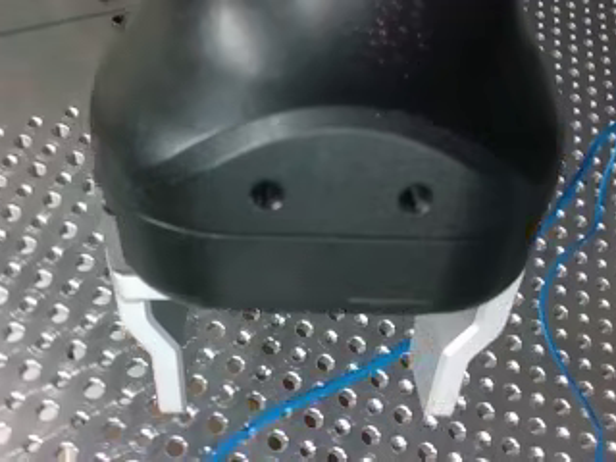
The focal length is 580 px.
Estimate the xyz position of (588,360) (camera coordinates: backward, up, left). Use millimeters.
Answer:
(-315, -69, -149)

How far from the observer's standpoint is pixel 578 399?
1.005 feet

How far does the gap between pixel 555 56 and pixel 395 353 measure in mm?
247

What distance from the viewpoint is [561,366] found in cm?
31.1

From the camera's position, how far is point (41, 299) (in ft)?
0.882

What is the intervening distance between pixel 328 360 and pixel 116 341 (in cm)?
10.1

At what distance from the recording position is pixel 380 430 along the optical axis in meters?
0.280

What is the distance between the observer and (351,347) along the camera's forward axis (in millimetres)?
290

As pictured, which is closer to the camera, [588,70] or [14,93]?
[14,93]

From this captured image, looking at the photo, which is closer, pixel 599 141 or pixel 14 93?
pixel 14 93

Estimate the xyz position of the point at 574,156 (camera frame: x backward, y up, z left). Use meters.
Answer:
(-0.377, 0.047, -0.168)

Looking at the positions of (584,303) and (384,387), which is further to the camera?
(584,303)

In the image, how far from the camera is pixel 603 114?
0.393 metres

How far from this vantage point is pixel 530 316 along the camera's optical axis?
1.037ft

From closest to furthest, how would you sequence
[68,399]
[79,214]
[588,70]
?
[68,399]
[79,214]
[588,70]

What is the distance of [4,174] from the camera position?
0.286 metres

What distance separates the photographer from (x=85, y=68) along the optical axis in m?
0.314

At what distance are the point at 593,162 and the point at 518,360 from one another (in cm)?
14.5

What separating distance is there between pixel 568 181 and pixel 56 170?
0.957ft

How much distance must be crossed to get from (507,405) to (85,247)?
22.4 centimetres

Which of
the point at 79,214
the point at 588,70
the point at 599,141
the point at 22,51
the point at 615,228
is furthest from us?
the point at 588,70

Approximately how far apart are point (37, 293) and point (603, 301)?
296 mm

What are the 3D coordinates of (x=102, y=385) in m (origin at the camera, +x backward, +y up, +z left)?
(-0.261, -0.070, 0.093)
